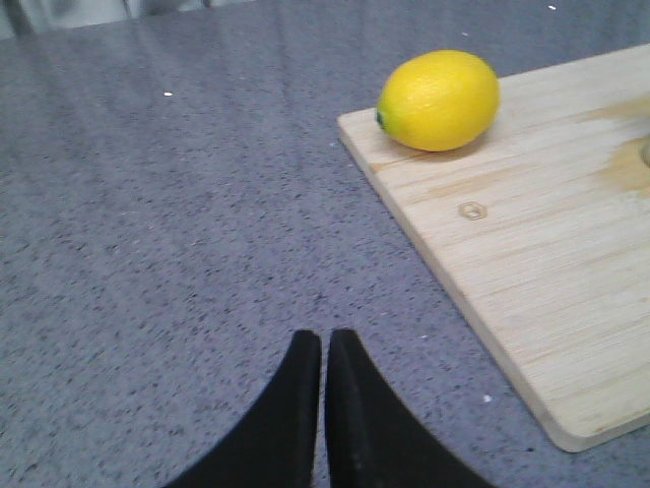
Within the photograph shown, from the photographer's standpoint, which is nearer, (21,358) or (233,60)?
(21,358)

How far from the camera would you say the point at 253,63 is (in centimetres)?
51.1

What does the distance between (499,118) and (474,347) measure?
195 mm

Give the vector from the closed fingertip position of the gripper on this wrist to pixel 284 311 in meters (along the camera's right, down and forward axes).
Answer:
(-0.022, 0.016, 0.163)

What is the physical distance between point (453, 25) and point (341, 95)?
7.88 inches

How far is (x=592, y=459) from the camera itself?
216 mm

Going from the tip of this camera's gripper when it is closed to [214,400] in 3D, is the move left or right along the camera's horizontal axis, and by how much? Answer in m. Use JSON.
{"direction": "left", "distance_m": 0.053}

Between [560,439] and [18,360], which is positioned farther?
[18,360]

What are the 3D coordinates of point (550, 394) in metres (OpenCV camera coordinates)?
(0.098, 0.075, 0.220)

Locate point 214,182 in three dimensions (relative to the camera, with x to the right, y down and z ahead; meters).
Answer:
(-0.081, -0.030, 0.368)

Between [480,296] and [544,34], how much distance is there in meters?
0.403

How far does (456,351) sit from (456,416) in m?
0.035

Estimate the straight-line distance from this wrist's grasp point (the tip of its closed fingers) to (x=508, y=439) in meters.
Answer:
0.148

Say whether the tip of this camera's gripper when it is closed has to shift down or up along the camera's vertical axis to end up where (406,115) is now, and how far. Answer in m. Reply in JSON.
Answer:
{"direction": "up", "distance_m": 0.101}

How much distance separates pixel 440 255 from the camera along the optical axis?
281 millimetres

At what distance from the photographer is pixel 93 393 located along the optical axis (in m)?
0.249

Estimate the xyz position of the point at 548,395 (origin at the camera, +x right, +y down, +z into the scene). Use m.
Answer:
(0.097, 0.075, 0.220)

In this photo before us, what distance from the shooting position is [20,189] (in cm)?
37.2

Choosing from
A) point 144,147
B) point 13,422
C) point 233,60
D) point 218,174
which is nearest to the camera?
point 13,422

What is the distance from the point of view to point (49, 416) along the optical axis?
24.1 centimetres

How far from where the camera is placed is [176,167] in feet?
1.258

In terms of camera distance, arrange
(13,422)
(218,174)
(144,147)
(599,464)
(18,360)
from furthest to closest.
1. (144,147)
2. (218,174)
3. (18,360)
4. (13,422)
5. (599,464)

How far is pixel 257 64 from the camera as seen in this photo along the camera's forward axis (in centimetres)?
50.9

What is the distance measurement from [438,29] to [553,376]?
441mm

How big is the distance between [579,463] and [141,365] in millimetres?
209

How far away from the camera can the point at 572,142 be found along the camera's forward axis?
0.358m

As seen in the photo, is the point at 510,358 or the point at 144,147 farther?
the point at 144,147
